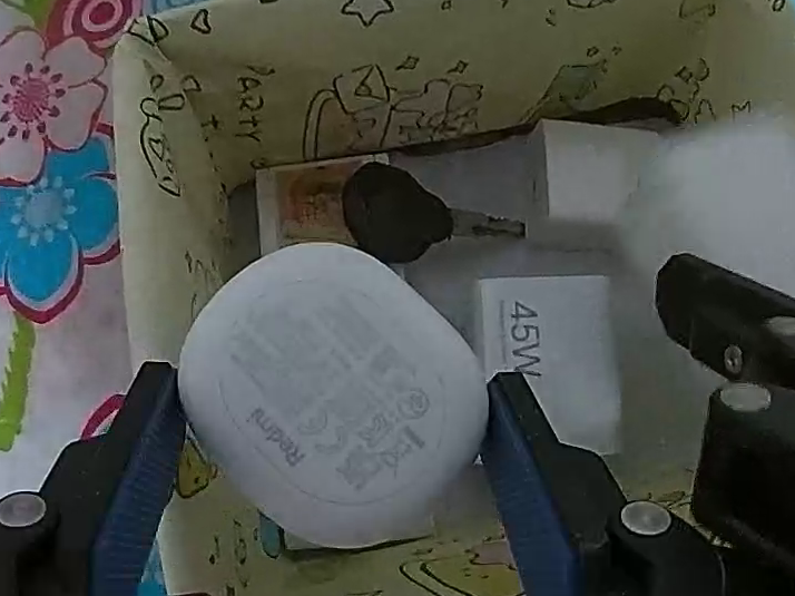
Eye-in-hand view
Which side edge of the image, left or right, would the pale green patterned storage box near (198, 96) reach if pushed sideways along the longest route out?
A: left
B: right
B
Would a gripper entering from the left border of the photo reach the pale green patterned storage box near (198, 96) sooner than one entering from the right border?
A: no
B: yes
B
